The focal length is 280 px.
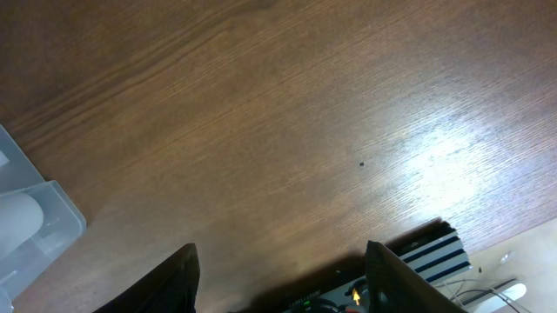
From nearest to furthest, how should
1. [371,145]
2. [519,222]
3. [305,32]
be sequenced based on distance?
1. [305,32]
2. [371,145]
3. [519,222]

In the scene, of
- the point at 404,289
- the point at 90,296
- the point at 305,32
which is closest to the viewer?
the point at 404,289

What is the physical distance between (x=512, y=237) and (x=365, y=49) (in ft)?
1.002

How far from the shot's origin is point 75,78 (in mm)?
308

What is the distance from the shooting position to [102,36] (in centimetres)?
29.7

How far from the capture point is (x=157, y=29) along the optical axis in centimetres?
29.6

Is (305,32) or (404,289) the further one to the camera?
(305,32)

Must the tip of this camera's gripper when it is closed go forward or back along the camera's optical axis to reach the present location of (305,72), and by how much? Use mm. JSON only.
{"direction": "forward", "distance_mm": 212}

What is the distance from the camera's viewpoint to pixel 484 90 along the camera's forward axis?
31.2cm

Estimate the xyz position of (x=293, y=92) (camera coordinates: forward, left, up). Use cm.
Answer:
(31.2, -2.0, 6.9)

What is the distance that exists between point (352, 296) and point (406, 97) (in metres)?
0.245

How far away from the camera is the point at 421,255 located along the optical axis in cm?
34.7

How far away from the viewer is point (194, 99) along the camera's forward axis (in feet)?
1.029

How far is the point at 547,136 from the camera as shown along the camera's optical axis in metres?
0.324

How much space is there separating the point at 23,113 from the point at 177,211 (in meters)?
0.204

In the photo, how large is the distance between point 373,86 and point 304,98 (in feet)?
0.255

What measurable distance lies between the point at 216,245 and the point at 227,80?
204 mm

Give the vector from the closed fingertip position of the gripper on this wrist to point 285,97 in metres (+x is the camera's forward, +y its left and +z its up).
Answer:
(0.219, -0.010, 0.099)

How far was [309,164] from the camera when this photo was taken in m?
0.333

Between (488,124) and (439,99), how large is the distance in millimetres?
68

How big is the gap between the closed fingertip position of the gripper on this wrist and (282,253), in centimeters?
28.2

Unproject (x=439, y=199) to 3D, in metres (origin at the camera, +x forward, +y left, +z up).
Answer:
(0.343, -0.200, -0.054)

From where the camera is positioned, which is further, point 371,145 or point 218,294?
point 218,294

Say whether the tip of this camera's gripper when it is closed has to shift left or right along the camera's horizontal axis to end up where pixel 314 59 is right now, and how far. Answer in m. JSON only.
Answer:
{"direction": "right", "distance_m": 0.042}

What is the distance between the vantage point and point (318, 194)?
1.121 feet

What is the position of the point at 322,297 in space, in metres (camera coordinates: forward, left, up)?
(0.347, -0.057, -0.176)

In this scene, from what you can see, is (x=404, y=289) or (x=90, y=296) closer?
(x=404, y=289)
